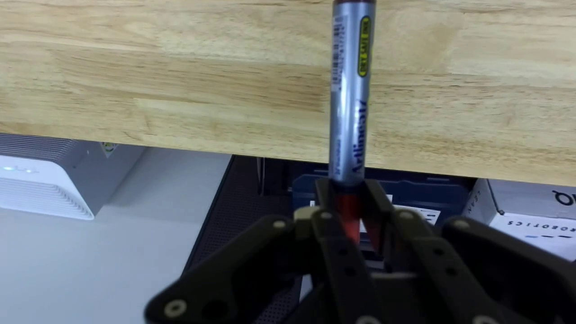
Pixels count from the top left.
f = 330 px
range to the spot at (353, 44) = 12.8 cm
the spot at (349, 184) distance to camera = 15.7 cm
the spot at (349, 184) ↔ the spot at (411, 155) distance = 23.1 cm
